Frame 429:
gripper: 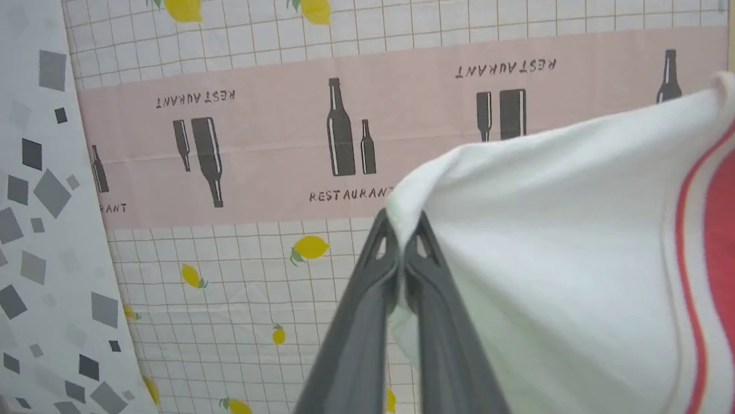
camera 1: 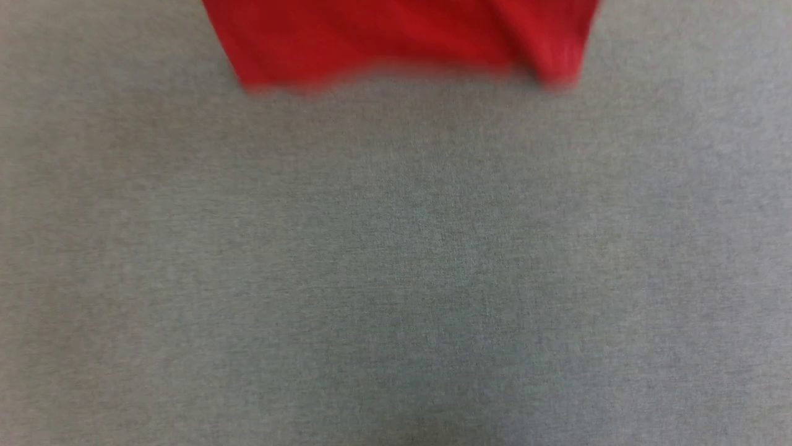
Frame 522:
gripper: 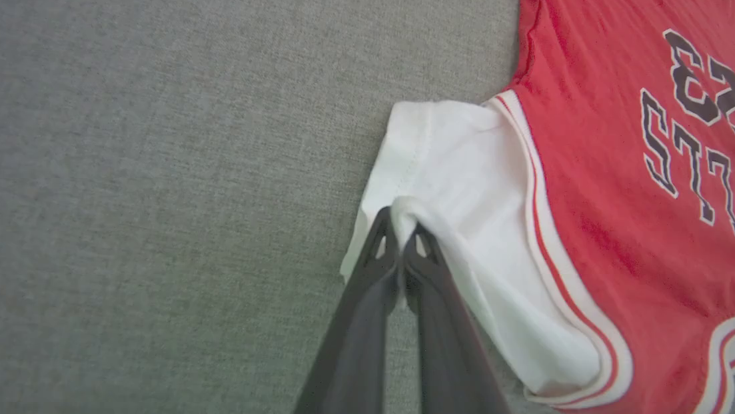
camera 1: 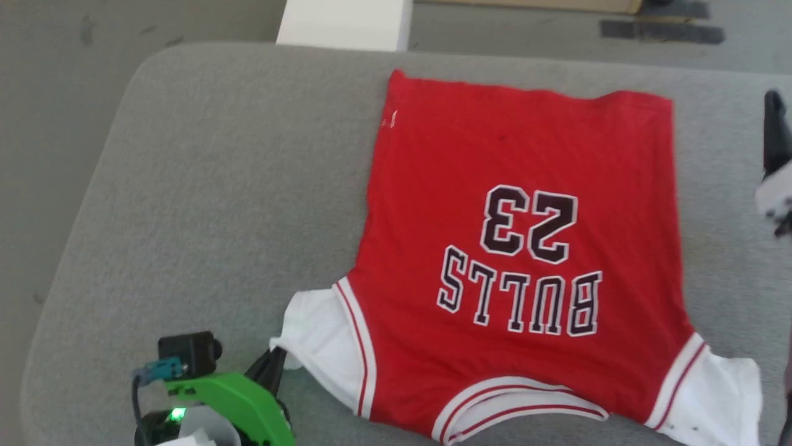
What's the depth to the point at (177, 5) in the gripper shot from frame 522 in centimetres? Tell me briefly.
It's 13.3 cm away.
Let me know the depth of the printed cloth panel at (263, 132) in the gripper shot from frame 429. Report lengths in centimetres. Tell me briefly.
About 65.2 cm from the camera.
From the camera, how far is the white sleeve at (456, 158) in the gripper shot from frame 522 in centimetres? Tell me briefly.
13.5 cm, roughly.
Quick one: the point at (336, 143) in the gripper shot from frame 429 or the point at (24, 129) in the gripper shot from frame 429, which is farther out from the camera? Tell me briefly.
The point at (24, 129) in the gripper shot from frame 429 is further.
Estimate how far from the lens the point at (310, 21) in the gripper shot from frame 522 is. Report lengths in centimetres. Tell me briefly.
Depth: 14.4 cm.
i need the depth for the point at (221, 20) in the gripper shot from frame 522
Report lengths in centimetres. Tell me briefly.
13.5 cm, roughly.
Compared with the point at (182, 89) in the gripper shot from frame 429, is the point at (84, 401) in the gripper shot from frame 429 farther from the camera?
yep
